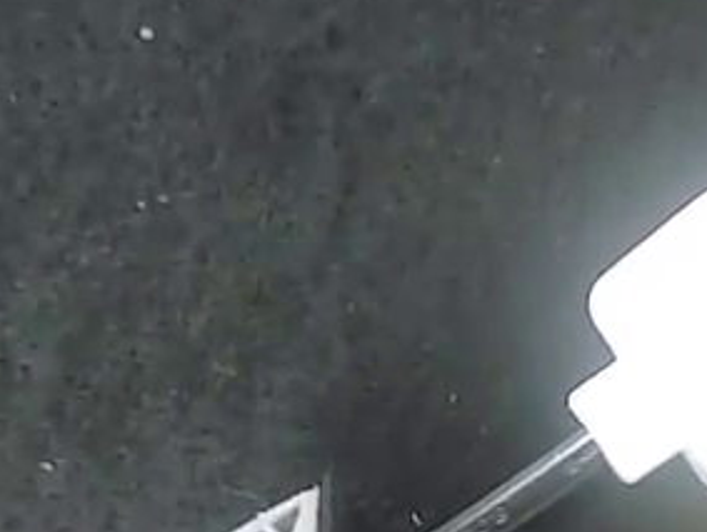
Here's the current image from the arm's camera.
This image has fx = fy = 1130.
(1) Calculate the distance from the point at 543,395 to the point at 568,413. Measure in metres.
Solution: 0.004 metres.
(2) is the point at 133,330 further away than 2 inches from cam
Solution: Yes.
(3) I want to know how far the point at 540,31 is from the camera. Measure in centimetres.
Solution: 12.7 centimetres.
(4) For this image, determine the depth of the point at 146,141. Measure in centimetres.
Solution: 12.8 centimetres.
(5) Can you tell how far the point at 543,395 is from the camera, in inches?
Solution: 5.1 inches.
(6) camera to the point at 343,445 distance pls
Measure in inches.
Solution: 5.1 inches.
